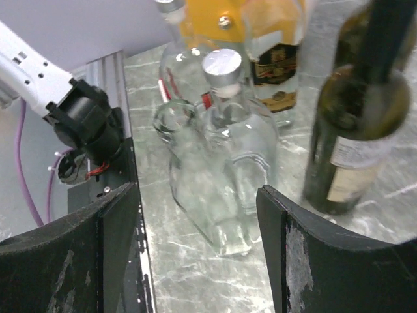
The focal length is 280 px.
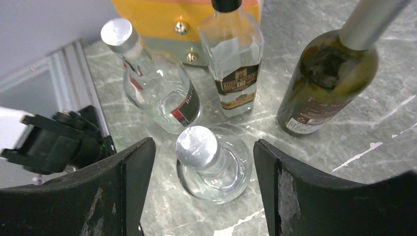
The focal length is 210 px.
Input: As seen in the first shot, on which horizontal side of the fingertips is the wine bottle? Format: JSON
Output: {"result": "right"}
